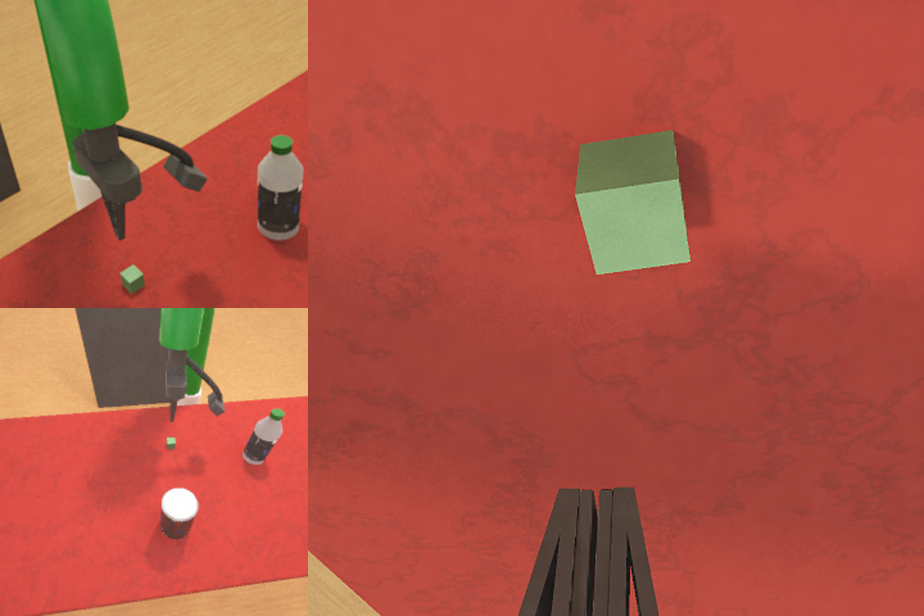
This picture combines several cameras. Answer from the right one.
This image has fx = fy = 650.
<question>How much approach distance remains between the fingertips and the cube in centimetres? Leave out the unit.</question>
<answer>7.2</answer>
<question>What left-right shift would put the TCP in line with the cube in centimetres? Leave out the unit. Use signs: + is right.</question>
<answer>0.5</answer>
